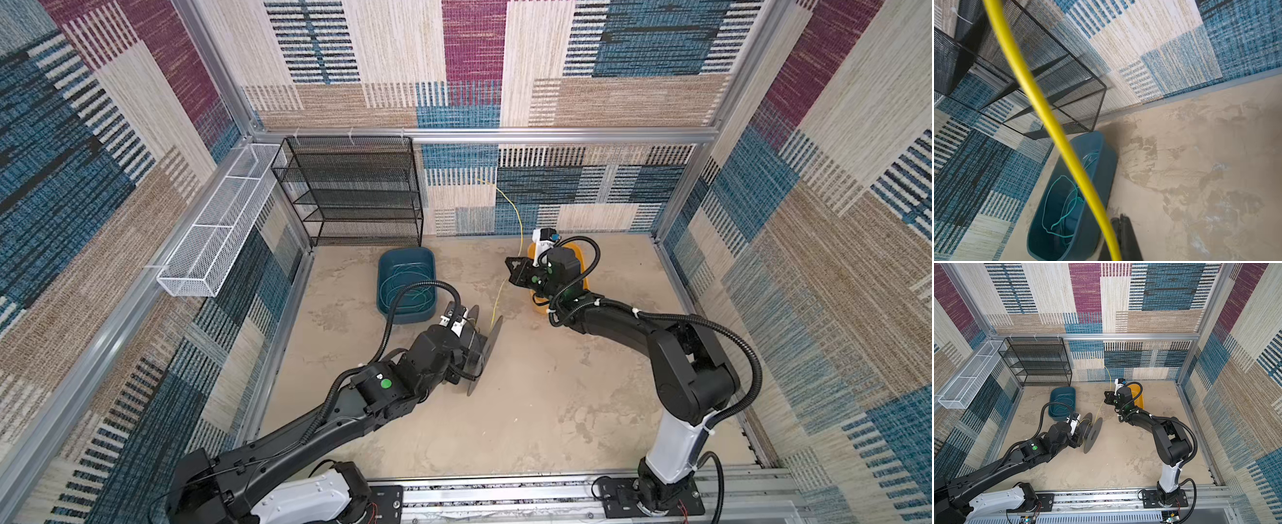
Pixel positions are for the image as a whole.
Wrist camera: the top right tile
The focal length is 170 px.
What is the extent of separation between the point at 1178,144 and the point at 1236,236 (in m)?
0.15

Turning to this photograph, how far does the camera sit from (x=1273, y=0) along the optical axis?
0.22 meters

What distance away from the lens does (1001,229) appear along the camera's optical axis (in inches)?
24.54

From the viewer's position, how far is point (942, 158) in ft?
1.80

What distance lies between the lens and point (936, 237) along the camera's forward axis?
0.52m

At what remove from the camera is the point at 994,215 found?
614mm

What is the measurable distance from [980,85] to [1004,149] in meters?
0.22

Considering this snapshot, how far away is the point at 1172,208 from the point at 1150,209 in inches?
1.47

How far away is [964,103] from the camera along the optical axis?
59.5 cm

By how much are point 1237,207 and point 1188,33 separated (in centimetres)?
26.3

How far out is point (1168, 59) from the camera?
34.5cm

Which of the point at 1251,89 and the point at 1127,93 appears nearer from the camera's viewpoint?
the point at 1251,89

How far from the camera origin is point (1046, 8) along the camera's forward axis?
358 millimetres

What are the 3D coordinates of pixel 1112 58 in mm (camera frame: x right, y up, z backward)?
(13, 154, -396)

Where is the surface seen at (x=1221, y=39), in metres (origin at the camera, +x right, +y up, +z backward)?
(0.191, 0.143, -0.280)

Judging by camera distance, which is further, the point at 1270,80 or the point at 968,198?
the point at 968,198

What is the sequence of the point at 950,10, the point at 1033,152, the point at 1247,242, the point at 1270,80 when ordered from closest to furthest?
1. the point at 1247,242
2. the point at 1270,80
3. the point at 950,10
4. the point at 1033,152
